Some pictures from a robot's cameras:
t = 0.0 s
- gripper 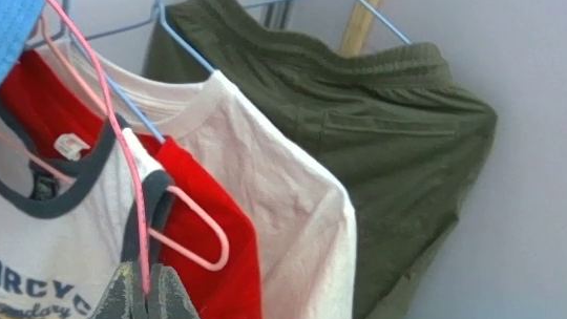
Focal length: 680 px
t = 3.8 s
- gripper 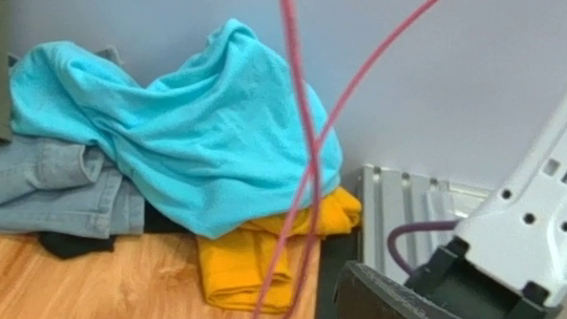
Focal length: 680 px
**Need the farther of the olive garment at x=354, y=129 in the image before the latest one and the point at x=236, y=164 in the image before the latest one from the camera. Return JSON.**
{"answer": "olive garment at x=354, y=129 in the image before the latest one"}

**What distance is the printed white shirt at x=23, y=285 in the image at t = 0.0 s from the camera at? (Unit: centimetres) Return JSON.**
{"answer_cm": 59.2}

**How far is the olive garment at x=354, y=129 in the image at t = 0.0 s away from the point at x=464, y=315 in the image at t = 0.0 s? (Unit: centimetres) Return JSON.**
{"answer_cm": 28.2}

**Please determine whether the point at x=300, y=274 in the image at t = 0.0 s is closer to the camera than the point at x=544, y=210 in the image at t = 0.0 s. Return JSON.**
{"answer": true}

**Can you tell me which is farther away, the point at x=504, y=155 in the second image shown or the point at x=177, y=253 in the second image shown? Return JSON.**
{"answer": "point at x=504, y=155 in the second image shown"}

